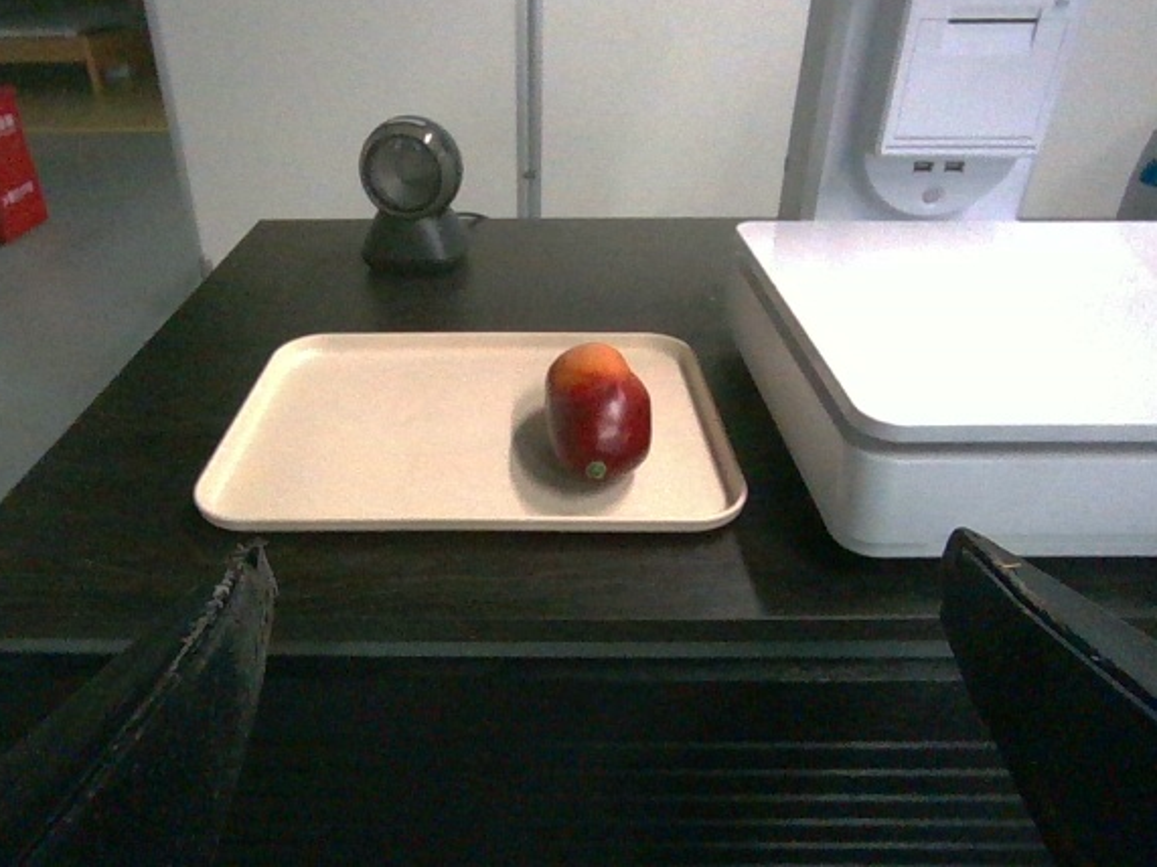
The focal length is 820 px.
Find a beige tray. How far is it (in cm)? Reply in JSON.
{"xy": [361, 430], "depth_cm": 51.7}
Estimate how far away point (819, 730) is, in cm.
39.0
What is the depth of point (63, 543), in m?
0.426
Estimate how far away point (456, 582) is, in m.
0.400
